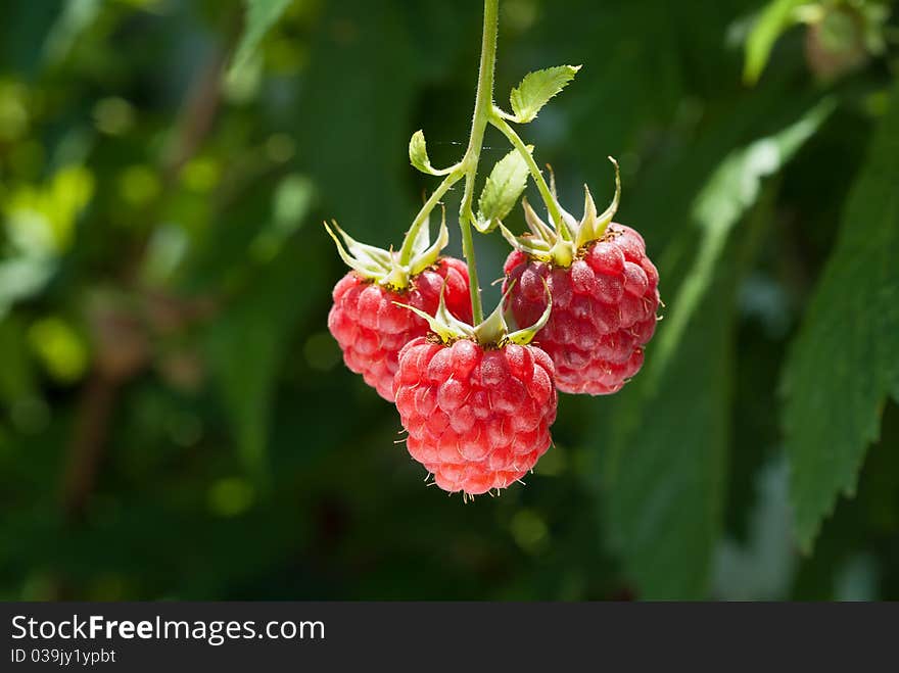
Prompt: Farther one, the green calyx at 483,330 or the sunlit leaf at 690,390?
Response: the sunlit leaf

Prompt: Tell me how long the small green leaflet at 502,190 is, end to end. Round it.
Response: 1 centimetre

Prompt: Looking at the bright red raspberry at 590,310, how wide is it? Round it.
Response: 2 centimetres

